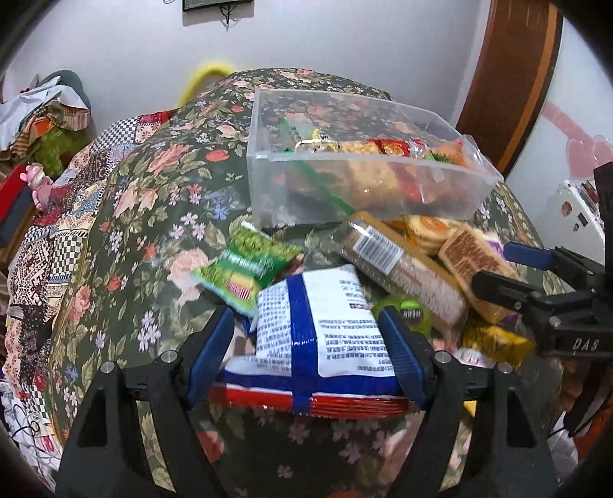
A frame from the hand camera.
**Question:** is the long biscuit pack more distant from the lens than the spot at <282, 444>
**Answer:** yes

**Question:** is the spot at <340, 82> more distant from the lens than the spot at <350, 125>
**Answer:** yes

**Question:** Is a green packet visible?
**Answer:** yes

